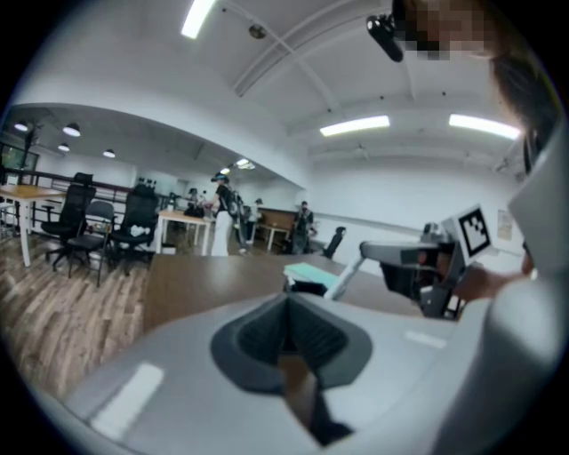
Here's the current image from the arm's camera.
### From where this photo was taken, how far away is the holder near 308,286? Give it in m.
0.261

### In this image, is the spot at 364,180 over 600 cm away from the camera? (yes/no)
No

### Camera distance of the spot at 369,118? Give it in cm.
152.7

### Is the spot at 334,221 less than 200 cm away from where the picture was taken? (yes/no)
No

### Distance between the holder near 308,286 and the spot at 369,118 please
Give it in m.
2.533

